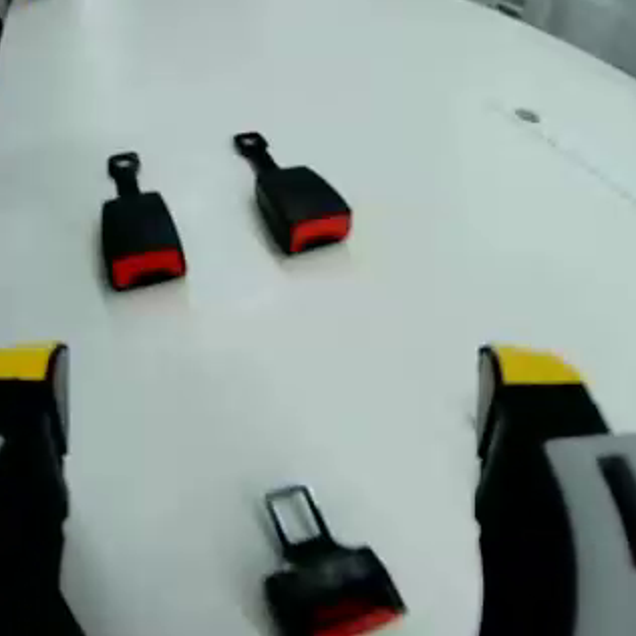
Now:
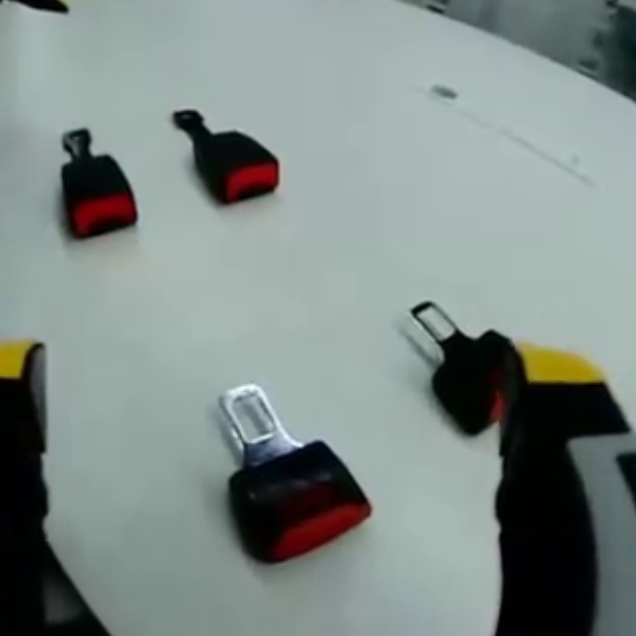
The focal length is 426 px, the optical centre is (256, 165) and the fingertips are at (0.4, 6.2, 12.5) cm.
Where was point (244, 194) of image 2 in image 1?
[310, 244]
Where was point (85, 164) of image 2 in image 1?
[130, 201]
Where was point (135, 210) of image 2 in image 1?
[184, 262]
